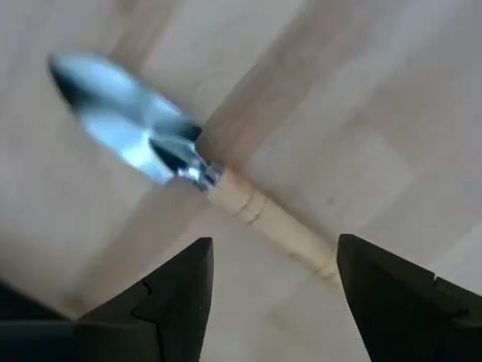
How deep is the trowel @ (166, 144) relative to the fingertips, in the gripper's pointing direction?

5.3 cm ahead.

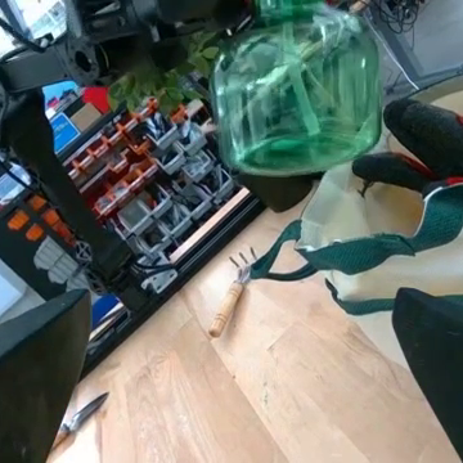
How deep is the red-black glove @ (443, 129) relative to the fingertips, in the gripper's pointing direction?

18.1 cm ahead.

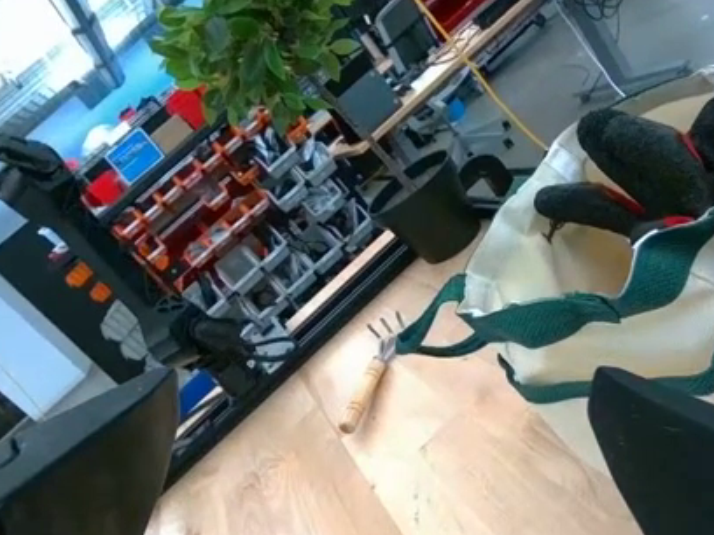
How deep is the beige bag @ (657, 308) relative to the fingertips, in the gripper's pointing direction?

9.3 cm ahead.

